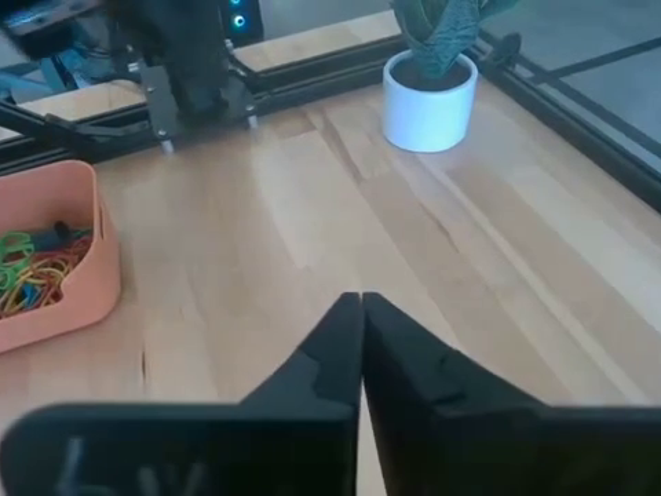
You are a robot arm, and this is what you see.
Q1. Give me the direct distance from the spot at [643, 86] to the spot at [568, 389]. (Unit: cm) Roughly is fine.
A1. 236 centimeters

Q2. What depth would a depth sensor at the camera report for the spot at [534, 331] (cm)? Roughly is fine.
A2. 36 centimeters

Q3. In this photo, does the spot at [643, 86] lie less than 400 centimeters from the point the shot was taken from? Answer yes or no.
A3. Yes

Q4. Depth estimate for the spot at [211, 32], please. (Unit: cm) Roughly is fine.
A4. 46 centimeters

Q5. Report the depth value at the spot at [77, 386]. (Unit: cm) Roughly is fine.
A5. 34 centimeters

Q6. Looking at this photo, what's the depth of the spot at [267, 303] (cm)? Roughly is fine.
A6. 39 centimeters

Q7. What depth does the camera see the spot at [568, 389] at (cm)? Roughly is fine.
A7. 33 centimeters

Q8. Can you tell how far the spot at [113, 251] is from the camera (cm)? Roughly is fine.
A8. 38 centimeters

